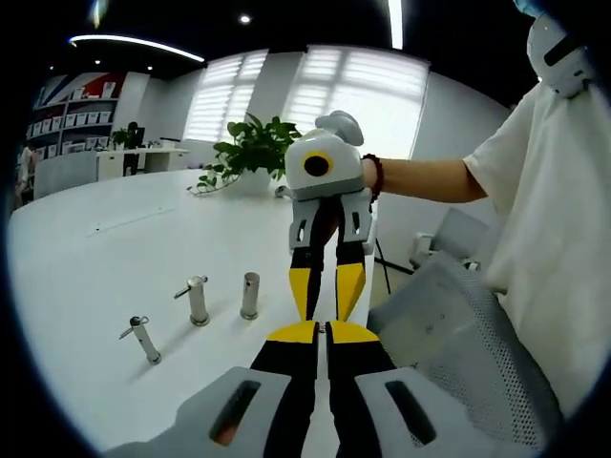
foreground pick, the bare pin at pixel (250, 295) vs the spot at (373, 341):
The spot at (373, 341)
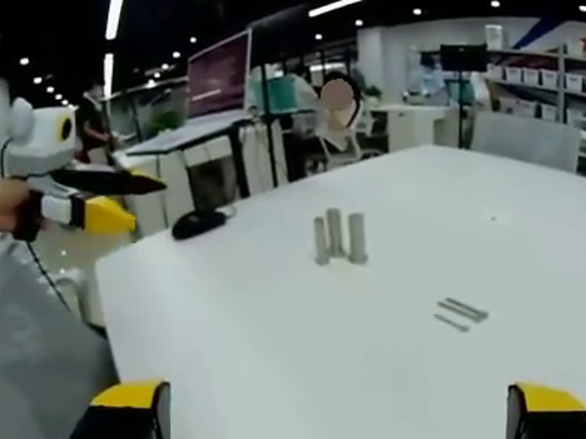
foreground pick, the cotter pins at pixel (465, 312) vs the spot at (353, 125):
The cotter pins at pixel (465, 312)
